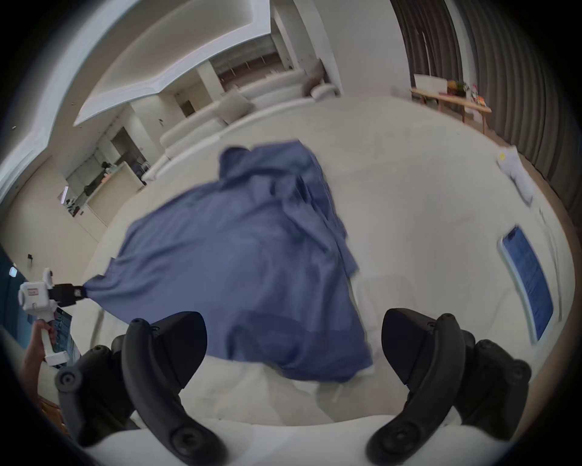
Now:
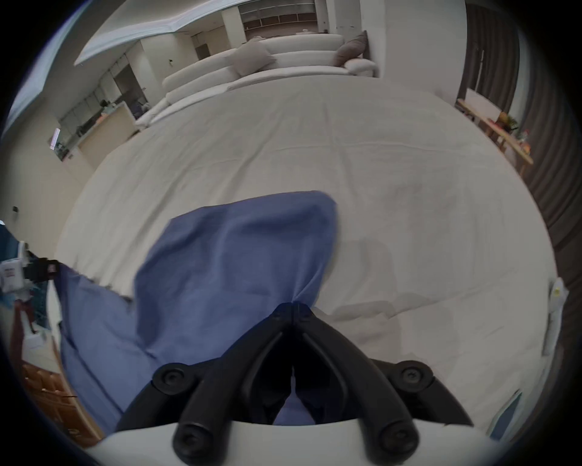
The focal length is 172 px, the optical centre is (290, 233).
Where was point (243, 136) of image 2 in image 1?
hidden
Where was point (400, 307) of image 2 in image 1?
[327, 170]
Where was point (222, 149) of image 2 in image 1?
hidden
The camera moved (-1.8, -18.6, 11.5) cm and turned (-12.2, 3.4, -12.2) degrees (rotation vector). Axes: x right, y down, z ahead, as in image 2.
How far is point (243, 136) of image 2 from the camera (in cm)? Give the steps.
Same point in image 1: hidden, so can't triangulate
Estimated depth ≈ 24.6 cm
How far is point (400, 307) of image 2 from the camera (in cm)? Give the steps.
Same point in image 1: (327, 170)
Lens distortion: too large to triangulate
Estimated depth ≈ 10.5 cm
